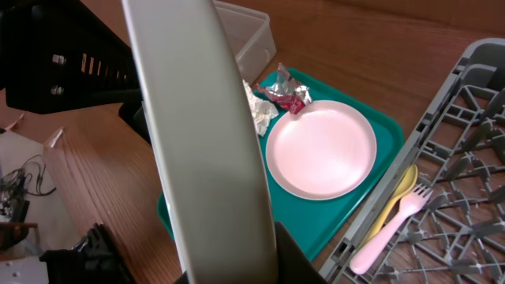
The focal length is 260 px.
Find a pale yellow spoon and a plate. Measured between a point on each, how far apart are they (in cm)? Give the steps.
Pale yellow spoon: pixel (407, 182), depth ≈ 35.0 cm
Plate: pixel (321, 143), depth ≈ 46.0 cm
Gap across the image ≈ 10.4 cm
Depth gap = 46.0 − 35.0 = 11.0 cm
Distance = √(gap across the image² + depth gap²) = √(10.4² + 11.0²) = 15.1 cm
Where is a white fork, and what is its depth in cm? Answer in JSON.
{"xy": [414, 200], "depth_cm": 34.1}
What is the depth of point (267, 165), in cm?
46.0
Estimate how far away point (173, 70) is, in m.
0.06
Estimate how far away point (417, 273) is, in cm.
32.8
